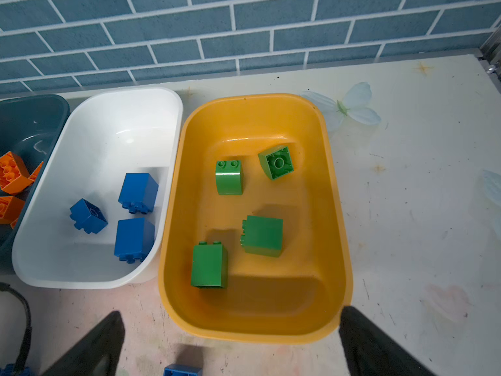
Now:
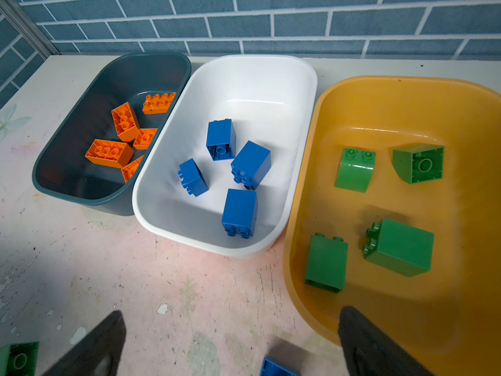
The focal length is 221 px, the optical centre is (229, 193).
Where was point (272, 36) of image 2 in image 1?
[156, 64]
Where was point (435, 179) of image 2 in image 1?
[289, 171]
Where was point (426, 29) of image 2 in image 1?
[276, 47]
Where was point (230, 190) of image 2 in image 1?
[120, 221]
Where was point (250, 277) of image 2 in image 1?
[154, 297]
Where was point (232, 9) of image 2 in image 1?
[109, 43]
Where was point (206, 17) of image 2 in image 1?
[86, 52]
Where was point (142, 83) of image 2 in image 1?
[25, 128]
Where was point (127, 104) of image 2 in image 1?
[10, 153]
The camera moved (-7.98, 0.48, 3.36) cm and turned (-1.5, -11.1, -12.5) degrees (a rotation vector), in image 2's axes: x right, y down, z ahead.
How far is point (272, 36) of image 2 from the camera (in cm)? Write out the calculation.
Same point in image 1: (156, 64)
Lens distortion: small, but non-square pixels can throw off triangulation
Depth ~ 39.9 cm
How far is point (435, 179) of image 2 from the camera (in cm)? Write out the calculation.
Same point in image 1: (289, 171)
Lens distortion: small
Without the rotation = (289, 171) rotated by (1.5, 11.1, 12.5) degrees = (342, 183)
Disparity in x = 342 - 435 = -93 px
Pixels from centre = 342 - 229 = 113 px
Depth = (focal length * move right - pixels from centre * move ahead) / disparity = (221 * (-7.98) - 113 * 3.36) / (-93) = (-1763.58 - 379.68) / (-93) = -2143.26 / (-93) = 23.0 cm
